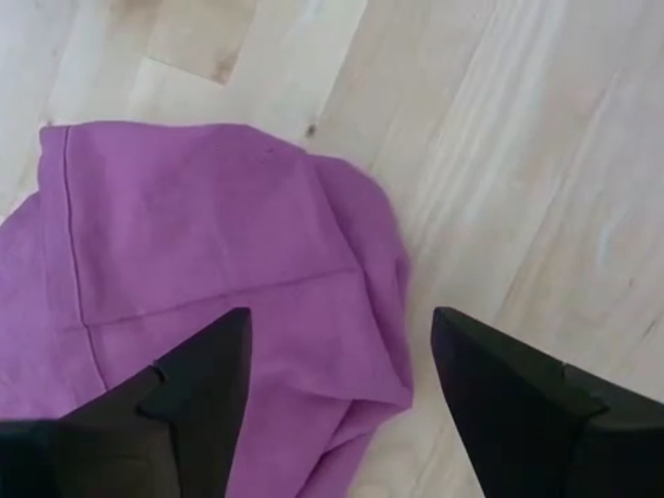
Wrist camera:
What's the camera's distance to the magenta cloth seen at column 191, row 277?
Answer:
Around 6.6 in.
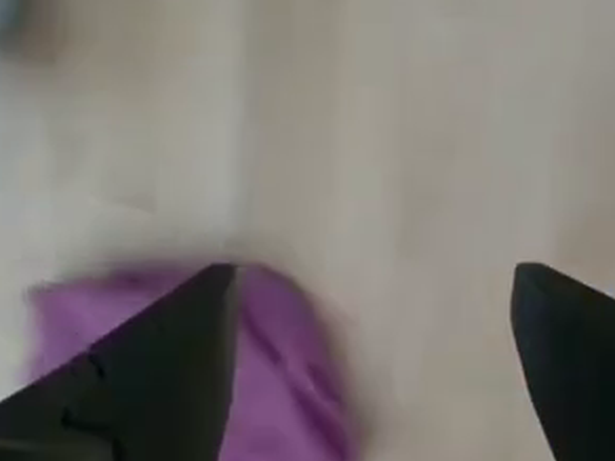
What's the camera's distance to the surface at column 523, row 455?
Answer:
Around 10.8 in.
